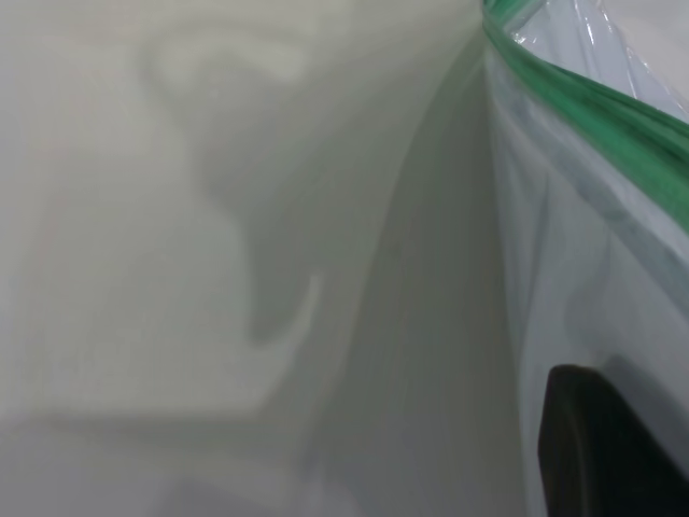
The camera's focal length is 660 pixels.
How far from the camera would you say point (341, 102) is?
28.5 cm.
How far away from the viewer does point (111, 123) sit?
24.7 cm.
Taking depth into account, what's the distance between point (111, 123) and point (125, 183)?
2.5 cm.
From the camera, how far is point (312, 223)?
26.1 cm.
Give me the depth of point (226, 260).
24.4 cm.
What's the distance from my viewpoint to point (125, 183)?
24.1 cm.
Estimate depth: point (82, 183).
23.6 cm.
